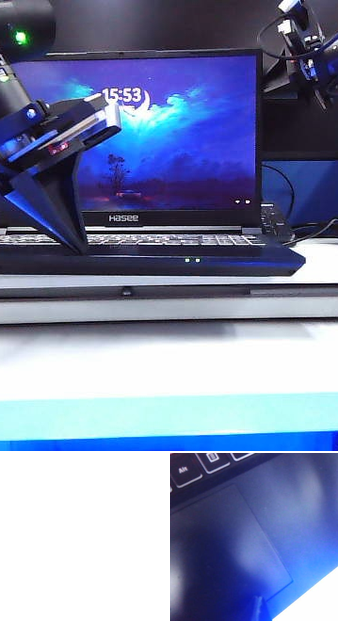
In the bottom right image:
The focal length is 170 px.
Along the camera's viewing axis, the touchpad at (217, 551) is 8.4 cm out.
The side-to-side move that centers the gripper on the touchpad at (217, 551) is 2.0 cm left.
